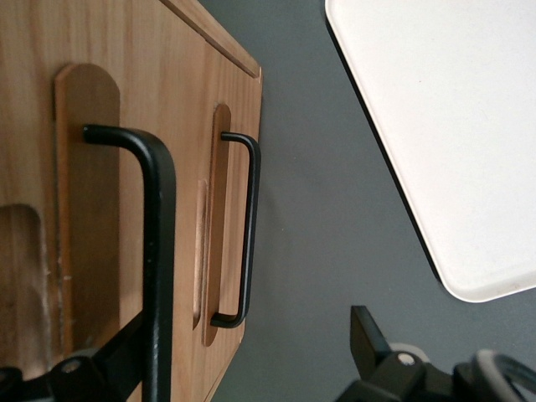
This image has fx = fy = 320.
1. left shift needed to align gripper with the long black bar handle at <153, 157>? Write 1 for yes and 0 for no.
1
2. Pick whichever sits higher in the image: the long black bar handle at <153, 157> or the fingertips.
The long black bar handle at <153, 157>
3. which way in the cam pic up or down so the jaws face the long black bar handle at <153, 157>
Up
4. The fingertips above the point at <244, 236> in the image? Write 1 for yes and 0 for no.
0
